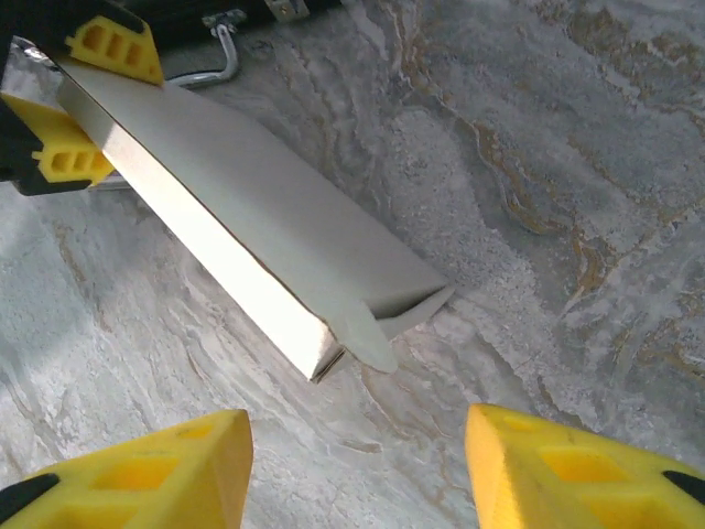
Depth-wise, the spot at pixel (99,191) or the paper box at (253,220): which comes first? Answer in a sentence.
Between the spot at pixel (99,191) and the paper box at (253,220), the one that comes first in depth is the paper box at (253,220).

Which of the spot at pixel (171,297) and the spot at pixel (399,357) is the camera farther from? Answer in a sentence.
Depth comparison of the spot at pixel (171,297) and the spot at pixel (399,357): the farther is the spot at pixel (171,297).

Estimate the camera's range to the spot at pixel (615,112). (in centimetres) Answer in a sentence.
From the viewpoint of this photo, the spot at pixel (615,112) is 25.4 centimeters away.

